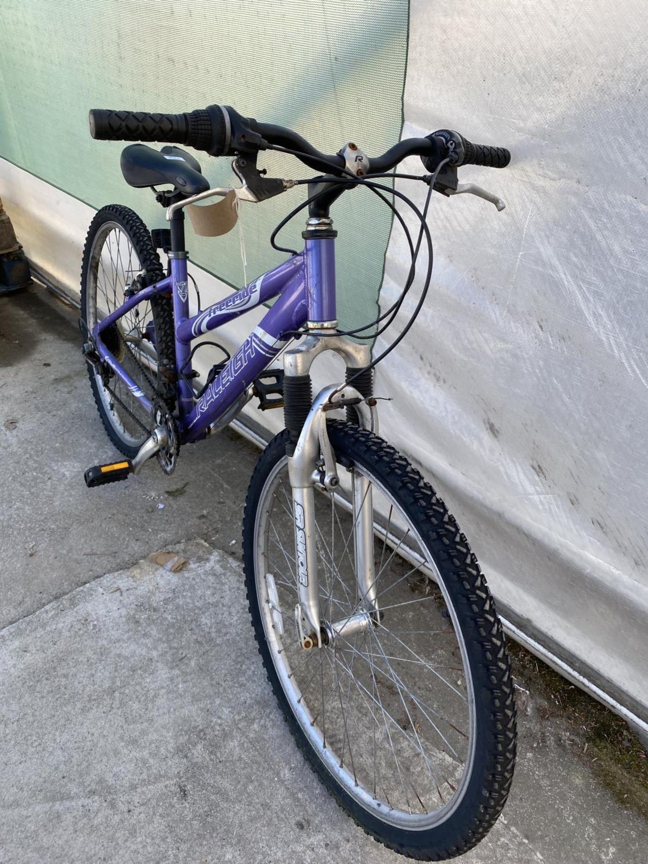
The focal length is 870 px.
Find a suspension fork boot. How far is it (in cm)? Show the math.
Location: (295, 406)
Edge pixels: (291, 455), (299, 375)
Span in the image = √((299 - 291)² + (455 - 375)²) = 80 px
Physical span ≈ 12.1 cm
Depth = focal length × physical span / span in the image = 870 × 12.1 / 80 = 131.6 cm
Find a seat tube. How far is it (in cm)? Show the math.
Location: (181, 309)
Edge pixels: (177, 211), (184, 415)
Span in the image = √((184 - 177)² + (415 - 211)²) = 204 px
Physical span ≈ 42.1 cm
Depth = focal length × physical span / span in the image = 870 × 42.1 / 204 = 179.5 cm
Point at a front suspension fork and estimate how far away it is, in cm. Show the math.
Location: (304, 486)
Edge pixels: (327, 387), (333, 638)
Span in the image = √((333 - 327)² + (638 - 387)²) = 251 px
Physical span ≈ 38.8 cm
Depth = focal length × physical span / span in the image = 870 × 38.8 / 251 = 134.5 cm
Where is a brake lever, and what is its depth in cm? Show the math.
Location: (257, 181)
Edge pixels: (231, 165), (279, 194)
Span in the image = √((279 - 231)² + (194 - 165)²) = 56 px
Physical span ≈ 7.0 cm
Depth = focal length × physical span / span in the image = 870 × 7.0 / 56 = 108.8 cm
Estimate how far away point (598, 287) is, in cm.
136.2
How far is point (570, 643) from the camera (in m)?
1.619
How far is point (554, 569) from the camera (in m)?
1.588
